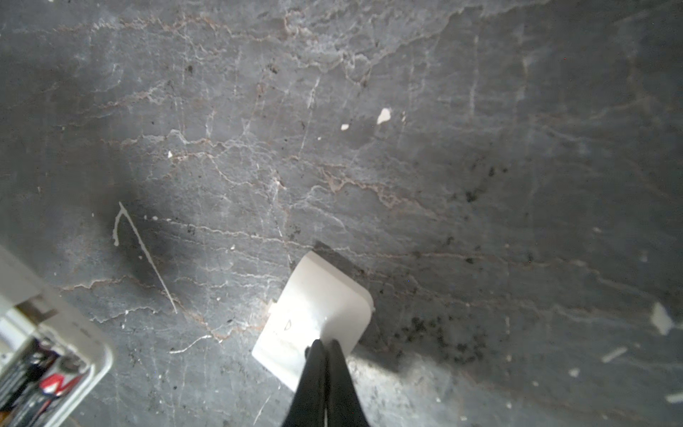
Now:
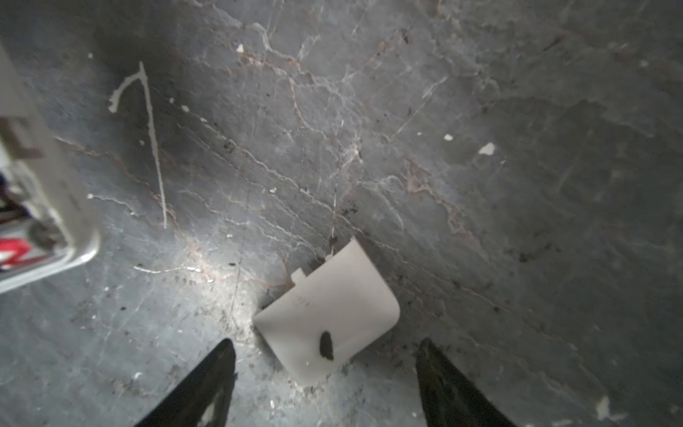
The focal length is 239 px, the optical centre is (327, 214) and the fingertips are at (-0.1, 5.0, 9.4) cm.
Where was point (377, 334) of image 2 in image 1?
[360, 332]
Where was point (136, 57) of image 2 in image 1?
[115, 200]
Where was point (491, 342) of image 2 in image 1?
[481, 296]
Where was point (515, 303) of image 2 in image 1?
[486, 245]
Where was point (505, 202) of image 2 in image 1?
[425, 153]
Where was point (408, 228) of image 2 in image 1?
[348, 224]
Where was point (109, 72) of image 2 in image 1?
[106, 219]
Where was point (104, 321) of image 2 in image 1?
[167, 402]
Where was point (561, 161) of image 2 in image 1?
[460, 84]
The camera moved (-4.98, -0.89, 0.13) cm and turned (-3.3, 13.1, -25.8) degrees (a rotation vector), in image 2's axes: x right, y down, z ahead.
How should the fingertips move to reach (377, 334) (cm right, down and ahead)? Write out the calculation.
Same point in image 1: (360, 332)
Lens distortion: small
Corrected for the turn = (360, 332) rotated by (3.3, -13.1, 25.8) degrees = (255, 308)
Shift in x = 255 - 377 = -122 px
Pixels from centre = 255 - 327 = -72 px
Depth = (focal length · move right - pixels from centre · move ahead) / shift = (239 · (-4.98) - (-72) · 0.13) / (-122) = (-1190.22 - (-9.36)) / (-122) = -1180.86 / (-122) = 9.7 cm
Right of the camera ≈ 2.1 cm
Down from the camera ≈ 4.5 cm
From the fingertips = (right, down, depth) - fingertips = (2.1, 4.5, 9.7) - (-0.1, 5.0, 9.4) = (2.2, -0.5, 0.3) cm
Between the fingers? maybe
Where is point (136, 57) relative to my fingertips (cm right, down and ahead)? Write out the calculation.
Same point in image 1: (115, 200)
Lens distortion: small
Corrected for the turn = (115, 200) rotated by (3.3, -13.1, 25.8) degrees = (29, 47)
Shift in x = 29 - 136 = -107 px
Pixels from centre = 29 - 327 = -298 px
Depth = (focal length · move right - pixels from centre · move ahead) / shift = (239 · (-4.98) - (-298) · 0.13) / (-107) = (-1190.22 - (-38.74)) / (-107) = -1151.48 / (-107) = 10.8 cm
Right of the camera ≈ -8.6 cm
Down from the camera ≈ -6.7 cm
From the fingertips = (right, down, depth) - fingertips = (-8.6, -6.7, 10.8) - (-0.1, 5.0, 9.4) = (-8.5, -11.7, 1.4) cm
Between the fingers? no
